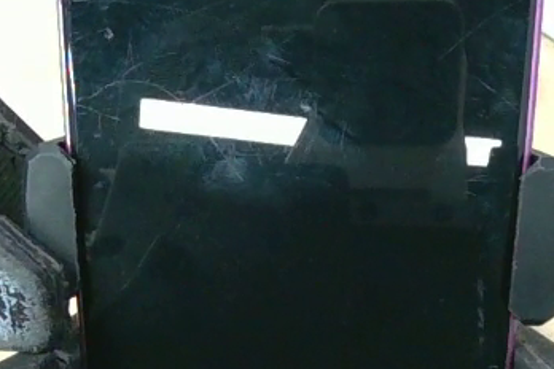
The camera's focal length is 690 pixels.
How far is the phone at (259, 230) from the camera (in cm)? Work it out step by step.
Real size ≈ 6.5 cm
Edges: (81, 230), (513, 230)
Size in the image = 513 - 81 = 432 px
Distance from the camera = focal length × real size / size in the image = 690 × 6.5 / 432 = 10.4 cm
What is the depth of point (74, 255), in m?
0.107
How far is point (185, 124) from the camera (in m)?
0.102
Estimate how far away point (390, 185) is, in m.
0.102
